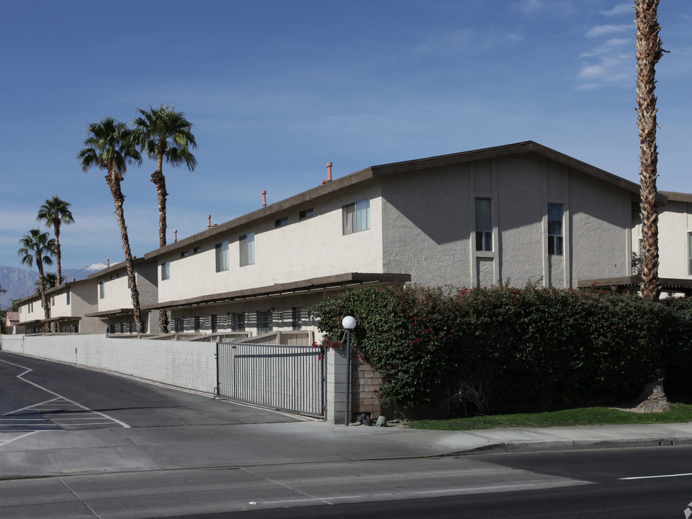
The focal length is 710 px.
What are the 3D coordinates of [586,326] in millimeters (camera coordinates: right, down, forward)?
(5874, 1645, 17272)

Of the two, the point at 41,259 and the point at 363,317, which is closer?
the point at 363,317

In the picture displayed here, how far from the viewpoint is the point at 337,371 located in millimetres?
15912

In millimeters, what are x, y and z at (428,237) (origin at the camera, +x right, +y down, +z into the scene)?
(2465, -659, 21153)

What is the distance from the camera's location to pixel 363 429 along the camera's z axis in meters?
15.3

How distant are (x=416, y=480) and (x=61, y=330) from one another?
68.5m

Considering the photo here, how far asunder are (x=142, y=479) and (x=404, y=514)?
431 cm

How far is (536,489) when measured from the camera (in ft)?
32.2

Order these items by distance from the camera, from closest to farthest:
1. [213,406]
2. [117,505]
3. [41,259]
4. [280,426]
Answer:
[117,505], [280,426], [213,406], [41,259]

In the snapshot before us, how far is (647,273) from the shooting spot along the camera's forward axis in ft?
62.6

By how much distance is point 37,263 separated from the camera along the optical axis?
75.4 metres

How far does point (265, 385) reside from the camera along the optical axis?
1875 cm

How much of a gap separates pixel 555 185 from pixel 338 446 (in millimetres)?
14121

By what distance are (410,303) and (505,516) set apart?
7.80 m

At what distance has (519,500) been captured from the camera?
9.09 metres

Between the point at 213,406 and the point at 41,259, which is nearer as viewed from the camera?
the point at 213,406

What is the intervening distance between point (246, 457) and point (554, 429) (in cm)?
717

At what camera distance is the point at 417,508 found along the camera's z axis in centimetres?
864

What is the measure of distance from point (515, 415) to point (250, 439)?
6.46 meters

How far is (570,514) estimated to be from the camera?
8328mm

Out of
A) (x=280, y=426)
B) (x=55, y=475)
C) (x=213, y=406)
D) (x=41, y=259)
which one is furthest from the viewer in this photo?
(x=41, y=259)

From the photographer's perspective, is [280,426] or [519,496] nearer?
[519,496]

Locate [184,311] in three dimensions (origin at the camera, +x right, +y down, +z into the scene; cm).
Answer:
(-882, 284, 3840)
